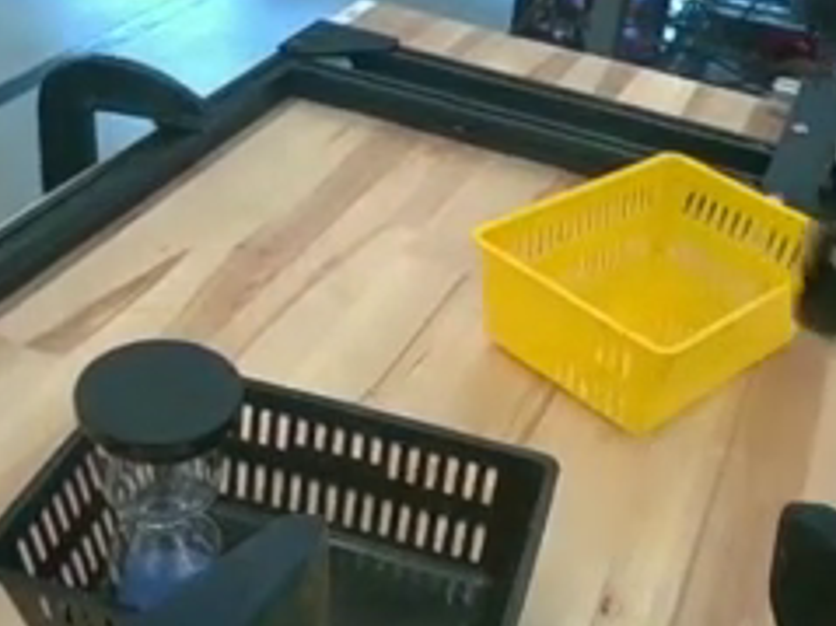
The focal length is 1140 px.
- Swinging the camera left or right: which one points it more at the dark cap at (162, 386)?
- Left.
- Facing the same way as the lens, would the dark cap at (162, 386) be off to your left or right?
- Left.
